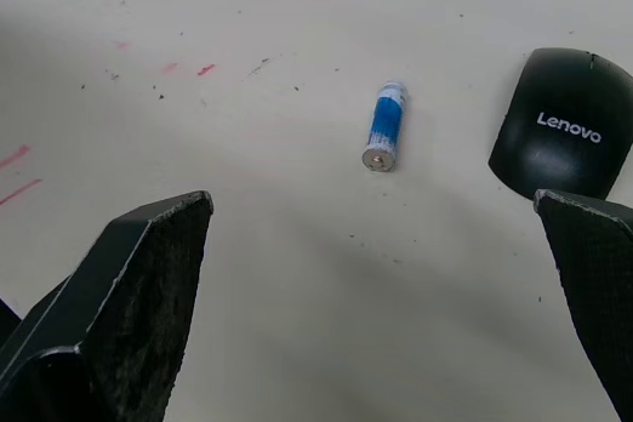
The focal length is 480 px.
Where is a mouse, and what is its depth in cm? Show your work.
Location: (572, 119)
Opposite edges: (510, 106), (629, 151)
Size in the image = sqrt((629 - 510)^2 + (151 - 106)^2) = 127 px
True size ≈ 4.9 cm
Distance = focal length * true size / size in the image = 480 * 4.9 / 127 = 18.5 cm
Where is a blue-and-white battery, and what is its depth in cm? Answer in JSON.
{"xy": [378, 158], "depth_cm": 19.6}
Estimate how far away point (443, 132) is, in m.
0.21
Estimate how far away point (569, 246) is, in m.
0.09
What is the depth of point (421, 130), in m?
0.21
